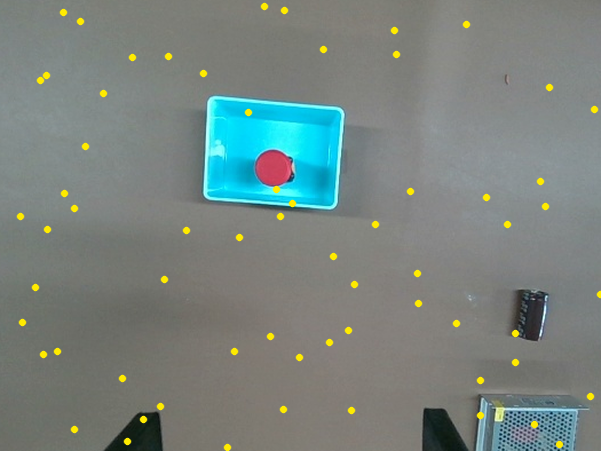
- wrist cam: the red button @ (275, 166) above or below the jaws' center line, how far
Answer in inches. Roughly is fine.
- 5 in up
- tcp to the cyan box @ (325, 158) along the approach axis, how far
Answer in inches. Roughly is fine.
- 15 in
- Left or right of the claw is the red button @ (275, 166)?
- left
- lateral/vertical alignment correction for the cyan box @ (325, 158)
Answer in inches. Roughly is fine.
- 1 in to the right, 6 in up
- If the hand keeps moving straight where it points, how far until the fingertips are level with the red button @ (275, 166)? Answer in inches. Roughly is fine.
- 12 in
